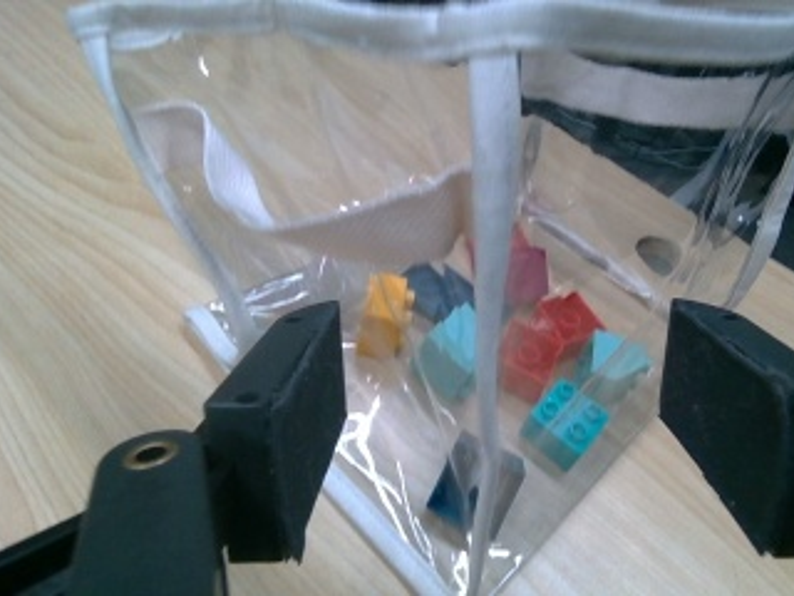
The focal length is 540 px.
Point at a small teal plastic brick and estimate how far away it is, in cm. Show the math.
Position in the image: (566, 420)
Edge pixels: (543, 451), (585, 398)
Span in pixels = sqrt((585 - 543)^2 + (451 - 398)^2) = 68 px
Real span: about 3.4 cm
Distance from the camera = focal length * real span / span in pixels = 540 * 3.4 / 68 = 27.0 cm
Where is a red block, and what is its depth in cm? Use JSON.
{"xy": [562, 314], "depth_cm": 31.1}
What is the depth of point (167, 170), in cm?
21.0
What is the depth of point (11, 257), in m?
0.280
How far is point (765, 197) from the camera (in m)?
0.287
